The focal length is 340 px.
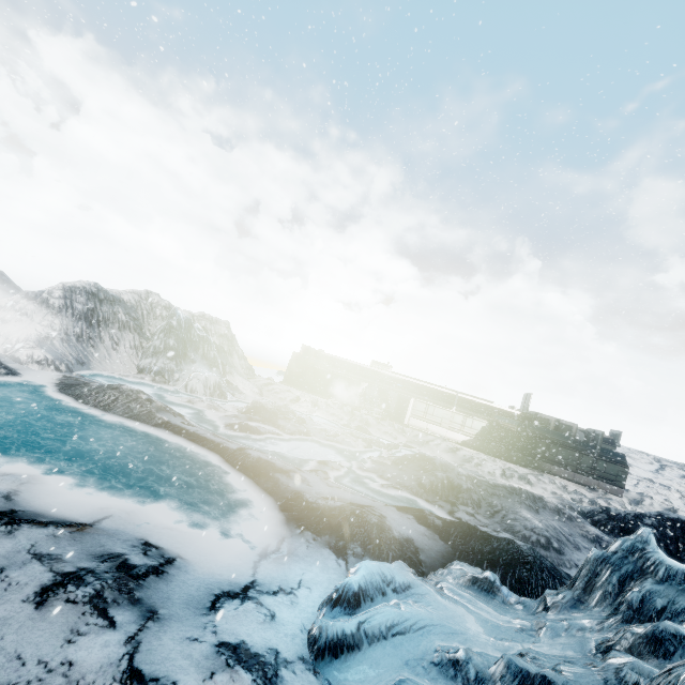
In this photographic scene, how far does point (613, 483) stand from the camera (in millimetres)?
28406

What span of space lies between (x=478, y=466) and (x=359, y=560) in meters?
20.9

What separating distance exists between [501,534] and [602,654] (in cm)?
651

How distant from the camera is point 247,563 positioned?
7.55m

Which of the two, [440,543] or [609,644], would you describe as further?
[440,543]

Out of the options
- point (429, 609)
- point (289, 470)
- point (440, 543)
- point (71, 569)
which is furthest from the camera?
point (289, 470)

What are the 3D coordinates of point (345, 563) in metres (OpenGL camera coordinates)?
(0.07, -5.38, -8.34)

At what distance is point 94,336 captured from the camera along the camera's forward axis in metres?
22.8

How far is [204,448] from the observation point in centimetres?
1352

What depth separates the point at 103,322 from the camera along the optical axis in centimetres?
2389

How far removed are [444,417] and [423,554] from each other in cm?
2452

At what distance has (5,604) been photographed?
4605mm

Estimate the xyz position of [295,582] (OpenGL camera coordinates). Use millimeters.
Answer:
(-987, -5092, -7258)

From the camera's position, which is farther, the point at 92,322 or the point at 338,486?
the point at 92,322

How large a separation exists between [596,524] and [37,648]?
23389 mm

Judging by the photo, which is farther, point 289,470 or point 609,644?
point 289,470

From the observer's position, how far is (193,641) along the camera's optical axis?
4.93 metres

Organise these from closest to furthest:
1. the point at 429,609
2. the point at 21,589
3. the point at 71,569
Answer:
the point at 21,589 < the point at 71,569 < the point at 429,609

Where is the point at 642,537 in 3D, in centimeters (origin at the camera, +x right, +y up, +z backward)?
(551, -359, -629)

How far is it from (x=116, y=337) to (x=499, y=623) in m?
26.7

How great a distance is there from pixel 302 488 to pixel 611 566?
27.9 ft

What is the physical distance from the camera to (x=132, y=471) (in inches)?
416

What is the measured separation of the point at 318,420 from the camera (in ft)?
96.3
